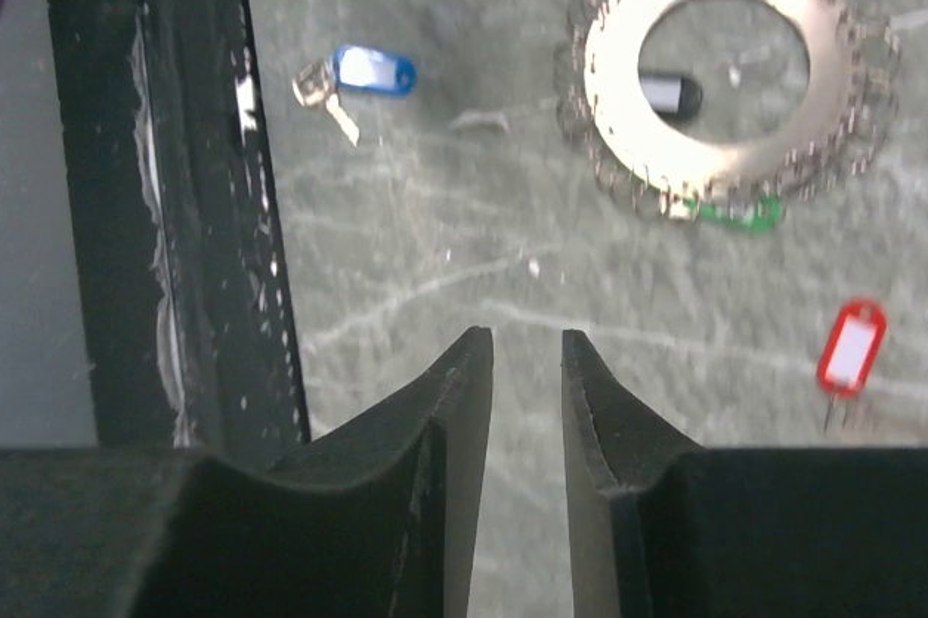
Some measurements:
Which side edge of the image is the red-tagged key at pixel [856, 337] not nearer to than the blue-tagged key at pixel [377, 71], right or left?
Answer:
Left.
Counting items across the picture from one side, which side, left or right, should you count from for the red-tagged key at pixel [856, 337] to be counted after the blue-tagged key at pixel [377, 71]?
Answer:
Left.
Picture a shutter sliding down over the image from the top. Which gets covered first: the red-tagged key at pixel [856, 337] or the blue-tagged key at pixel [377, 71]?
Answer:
The blue-tagged key.
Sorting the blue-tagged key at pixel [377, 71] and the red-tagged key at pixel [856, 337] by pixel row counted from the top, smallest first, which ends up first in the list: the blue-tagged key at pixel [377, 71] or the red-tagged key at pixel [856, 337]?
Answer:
The blue-tagged key.
